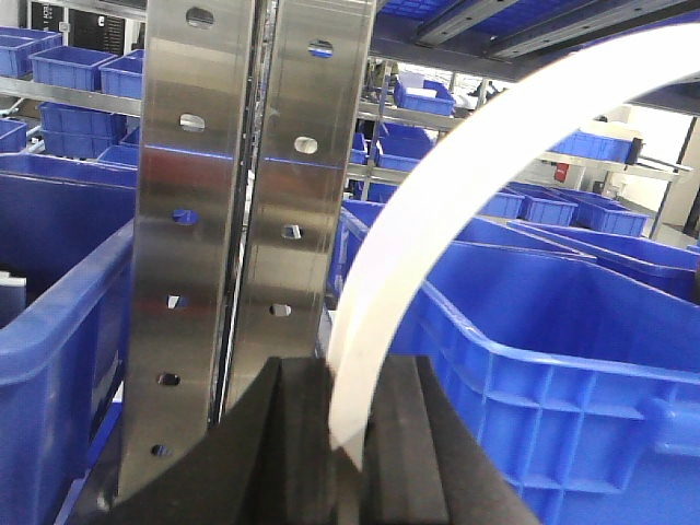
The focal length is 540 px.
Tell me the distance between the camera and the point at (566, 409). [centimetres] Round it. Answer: 31 cm
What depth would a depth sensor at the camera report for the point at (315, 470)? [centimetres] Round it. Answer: 9 cm
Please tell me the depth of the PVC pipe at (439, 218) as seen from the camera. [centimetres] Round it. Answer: 9 cm
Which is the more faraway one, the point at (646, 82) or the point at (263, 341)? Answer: the point at (263, 341)
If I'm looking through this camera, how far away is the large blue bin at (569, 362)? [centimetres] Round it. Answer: 31 cm
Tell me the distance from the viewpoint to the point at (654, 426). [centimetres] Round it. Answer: 31 cm
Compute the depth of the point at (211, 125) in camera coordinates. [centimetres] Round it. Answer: 27 cm
